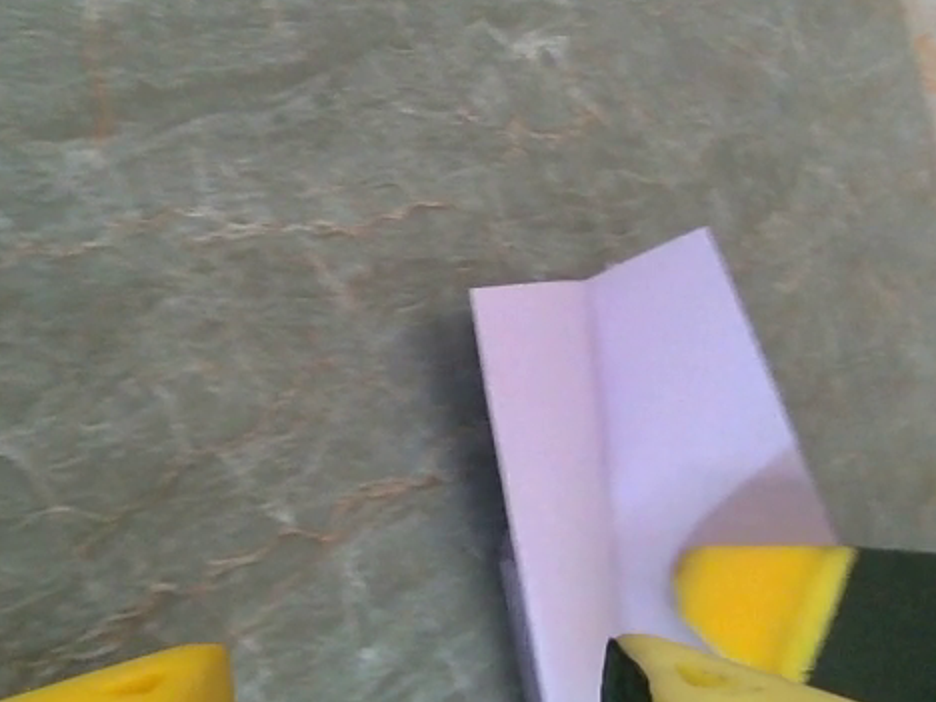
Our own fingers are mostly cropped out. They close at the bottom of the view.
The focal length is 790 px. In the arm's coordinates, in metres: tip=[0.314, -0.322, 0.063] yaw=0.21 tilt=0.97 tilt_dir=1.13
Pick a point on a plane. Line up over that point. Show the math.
Plane: pixel (635, 405)
Going straight down, the gripper lands at: (220, 658)
Offset right in the image ≈ 0.100 m
Offset up in the image ≈ 0.054 m
Image right, in the arm's axes = (cos(yaw), sin(yaw)) = (cos(0.21), sin(0.21)) = (0.978, 0.208)
Image up, in the arm's axes = (-sin(yaw), cos(yaw)) = (-0.208, 0.978)
Move = offset right × image right + offset up × image up = 0.100 × (0.978, 0.208) + 0.054 × (-0.208, 0.978) = (0.087, 0.074) m
Goal = tip + move = (0.314, -0.322) + (0.087, 0.074) = (0.401, -0.248) m
Length of the move = √(0.087² + 0.074²) = 0.114 m
Lined up already (within 0.02 m)? 0.114 ≥ 0.02, so no
